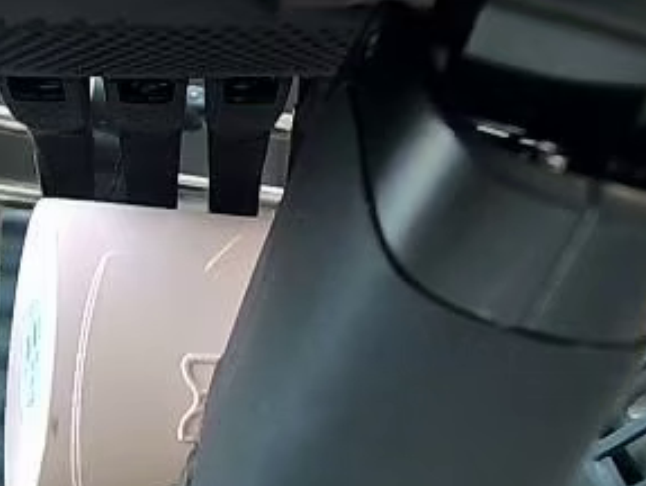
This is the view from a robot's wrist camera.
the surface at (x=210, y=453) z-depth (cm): 9.1
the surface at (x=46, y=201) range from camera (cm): 13.0
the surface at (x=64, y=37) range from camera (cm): 7.9
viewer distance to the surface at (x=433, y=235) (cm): 6.3
